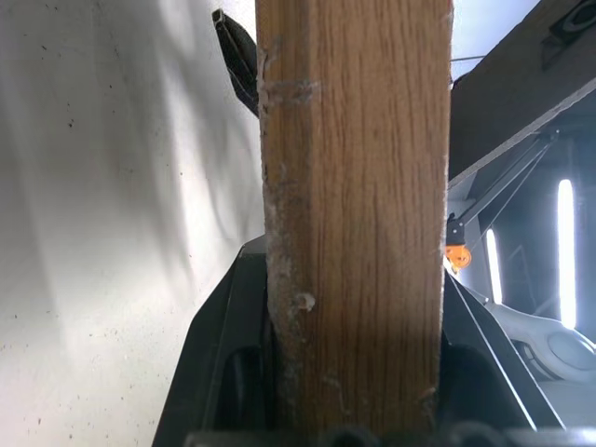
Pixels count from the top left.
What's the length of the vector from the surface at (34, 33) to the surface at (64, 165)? Just about 40 mm.
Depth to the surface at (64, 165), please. Roughly 119 mm.
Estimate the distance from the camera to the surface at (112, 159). The depth is 140 mm.
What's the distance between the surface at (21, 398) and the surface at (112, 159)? My estimate is 84 mm.
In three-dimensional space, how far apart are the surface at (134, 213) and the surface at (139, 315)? Approximately 43 mm.
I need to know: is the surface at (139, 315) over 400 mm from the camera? No
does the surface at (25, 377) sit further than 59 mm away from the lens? Yes
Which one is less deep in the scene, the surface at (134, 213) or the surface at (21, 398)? The surface at (21, 398) is closer to the camera.
